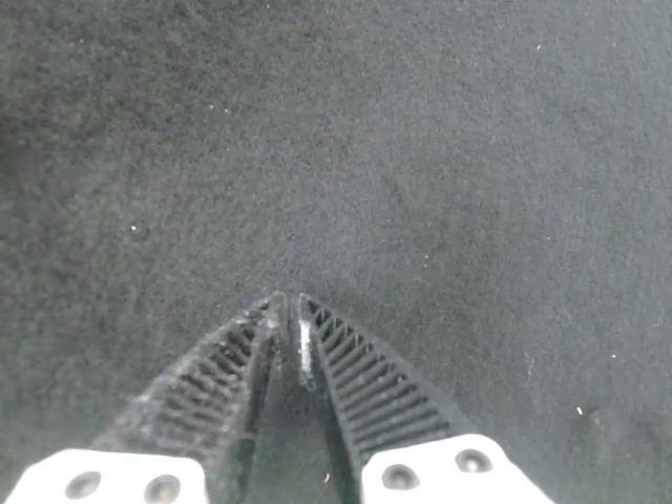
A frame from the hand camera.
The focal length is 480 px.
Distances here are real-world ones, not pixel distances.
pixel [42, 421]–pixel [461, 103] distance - 18.2cm
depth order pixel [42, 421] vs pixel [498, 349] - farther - pixel [498, 349]
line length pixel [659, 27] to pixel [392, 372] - 25.5cm
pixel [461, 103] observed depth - 19.6cm
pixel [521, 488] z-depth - 7.5cm
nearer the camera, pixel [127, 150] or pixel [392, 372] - pixel [392, 372]
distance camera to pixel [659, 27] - 24.6cm
